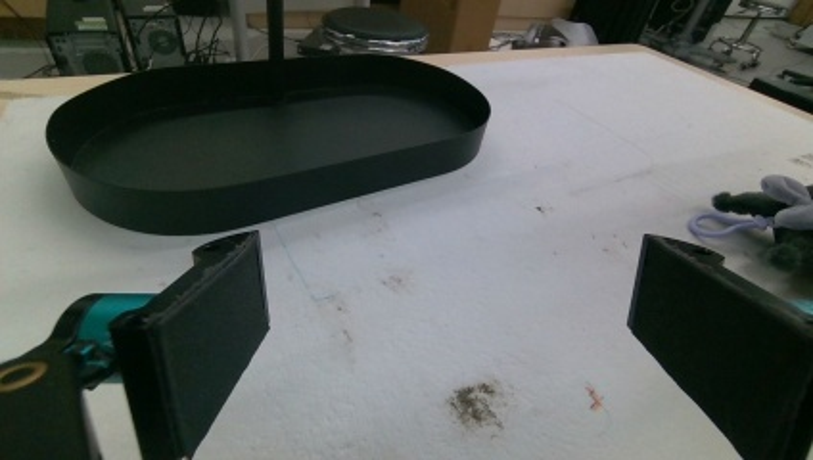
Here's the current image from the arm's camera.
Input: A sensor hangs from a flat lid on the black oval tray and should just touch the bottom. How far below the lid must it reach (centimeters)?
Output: 2.7
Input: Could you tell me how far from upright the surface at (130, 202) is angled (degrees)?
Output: 4
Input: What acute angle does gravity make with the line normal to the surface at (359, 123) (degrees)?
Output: 1
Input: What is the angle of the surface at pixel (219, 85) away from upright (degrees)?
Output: 6
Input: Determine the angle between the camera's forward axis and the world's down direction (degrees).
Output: 50
